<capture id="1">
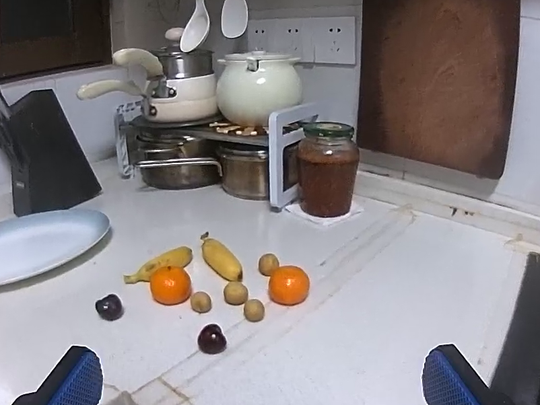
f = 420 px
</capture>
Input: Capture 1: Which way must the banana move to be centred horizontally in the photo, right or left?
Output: right
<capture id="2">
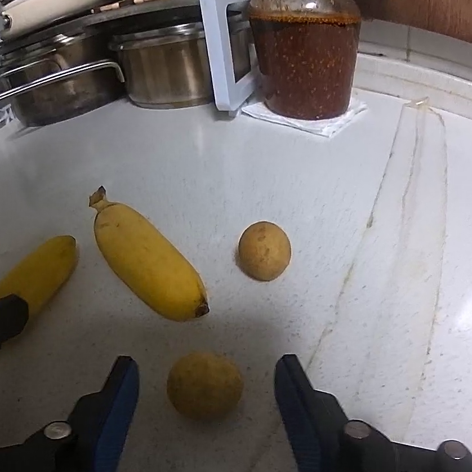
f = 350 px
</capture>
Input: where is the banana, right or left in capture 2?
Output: left
